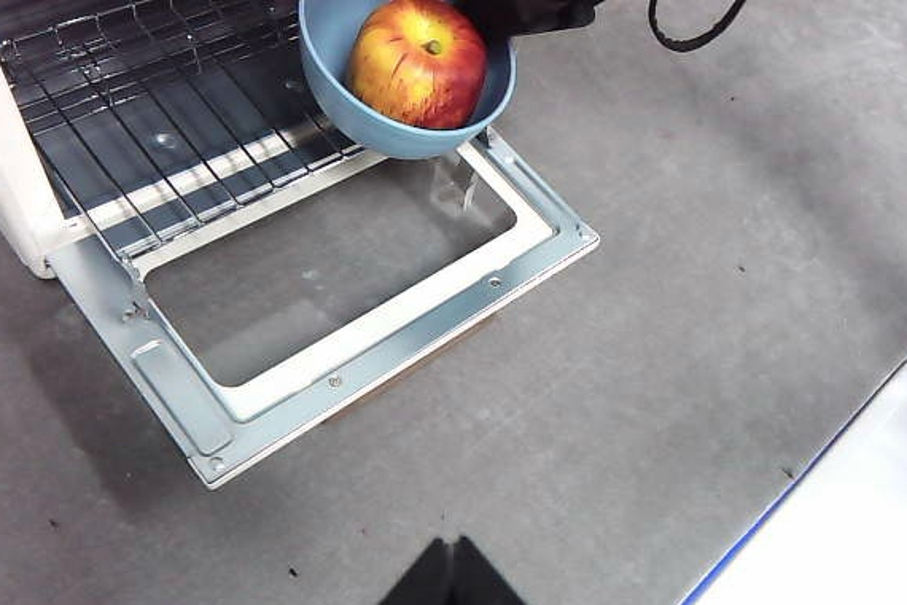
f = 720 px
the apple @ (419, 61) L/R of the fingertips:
Left.
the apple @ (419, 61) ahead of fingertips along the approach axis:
0.336m.
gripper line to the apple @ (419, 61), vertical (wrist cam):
Up 0.097m.
